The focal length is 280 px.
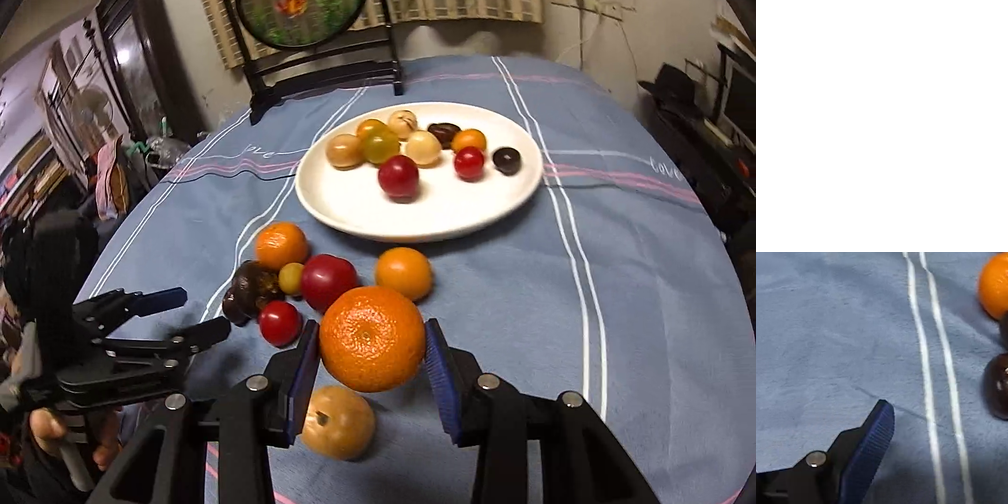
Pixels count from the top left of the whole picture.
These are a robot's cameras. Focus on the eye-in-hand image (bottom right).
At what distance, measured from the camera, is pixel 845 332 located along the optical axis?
0.585 ft

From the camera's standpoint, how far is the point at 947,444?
0.132m

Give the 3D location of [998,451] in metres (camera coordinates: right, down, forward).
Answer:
(0.053, 0.037, 0.124)

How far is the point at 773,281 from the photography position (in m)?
0.218

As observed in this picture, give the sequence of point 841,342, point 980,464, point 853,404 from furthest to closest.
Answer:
point 841,342 > point 853,404 > point 980,464

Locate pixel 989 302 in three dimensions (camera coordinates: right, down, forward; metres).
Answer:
(0.058, -0.041, 0.141)

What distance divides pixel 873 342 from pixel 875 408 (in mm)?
64

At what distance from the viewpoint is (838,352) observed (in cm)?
17.2

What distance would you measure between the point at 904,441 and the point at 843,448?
0.051 metres

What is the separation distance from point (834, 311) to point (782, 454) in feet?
0.323

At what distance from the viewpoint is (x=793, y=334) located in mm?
187

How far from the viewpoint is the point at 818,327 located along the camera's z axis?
18.5 centimetres

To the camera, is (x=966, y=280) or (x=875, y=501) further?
(x=966, y=280)

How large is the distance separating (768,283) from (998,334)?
18.8 cm

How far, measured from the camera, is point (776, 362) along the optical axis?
0.590 feet

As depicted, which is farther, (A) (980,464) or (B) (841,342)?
(B) (841,342)

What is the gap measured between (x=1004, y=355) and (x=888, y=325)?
76 millimetres

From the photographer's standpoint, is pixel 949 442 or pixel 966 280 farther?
pixel 966 280

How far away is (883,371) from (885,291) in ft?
0.182

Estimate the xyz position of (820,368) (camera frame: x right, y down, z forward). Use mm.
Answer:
(-38, -5, 169)

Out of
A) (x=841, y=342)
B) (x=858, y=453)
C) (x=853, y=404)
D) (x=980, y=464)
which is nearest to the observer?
(x=858, y=453)

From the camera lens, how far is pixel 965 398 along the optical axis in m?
0.140

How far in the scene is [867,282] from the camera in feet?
0.609
